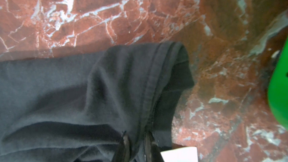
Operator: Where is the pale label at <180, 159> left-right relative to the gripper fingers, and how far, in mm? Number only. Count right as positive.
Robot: 43
